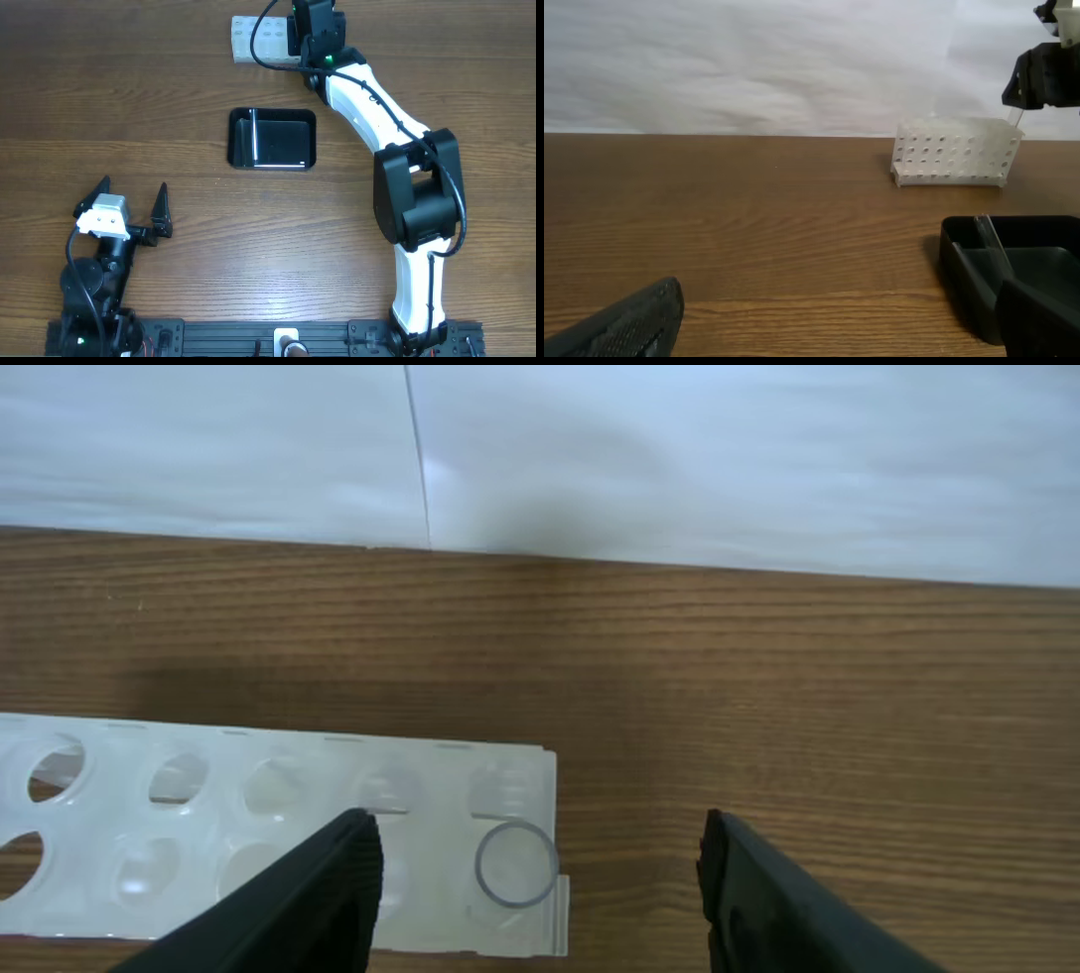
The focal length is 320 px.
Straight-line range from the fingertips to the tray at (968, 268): 23.9 cm.
